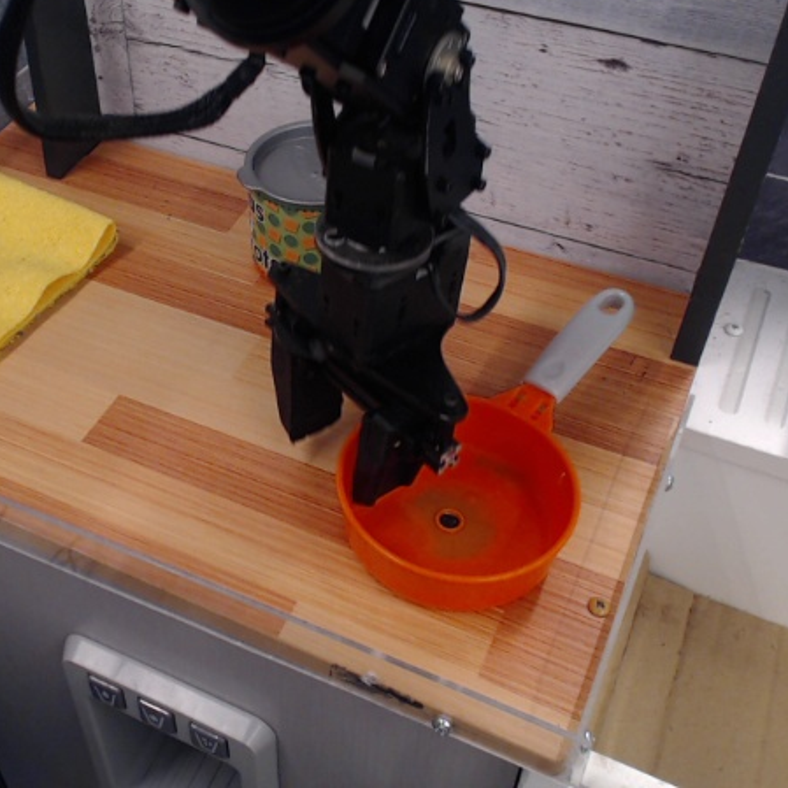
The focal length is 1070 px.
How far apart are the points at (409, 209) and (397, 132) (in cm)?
2.5
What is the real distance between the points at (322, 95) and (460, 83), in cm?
4.4
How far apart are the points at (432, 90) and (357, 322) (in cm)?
9.2
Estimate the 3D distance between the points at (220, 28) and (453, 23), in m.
0.081
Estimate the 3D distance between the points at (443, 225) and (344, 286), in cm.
3.9
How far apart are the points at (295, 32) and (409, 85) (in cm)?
6.0
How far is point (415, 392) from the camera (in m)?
0.364
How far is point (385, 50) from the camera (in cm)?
28.3
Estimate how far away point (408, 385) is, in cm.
36.6
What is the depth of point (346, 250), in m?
0.348
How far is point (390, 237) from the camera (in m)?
0.342
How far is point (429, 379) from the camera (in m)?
0.369
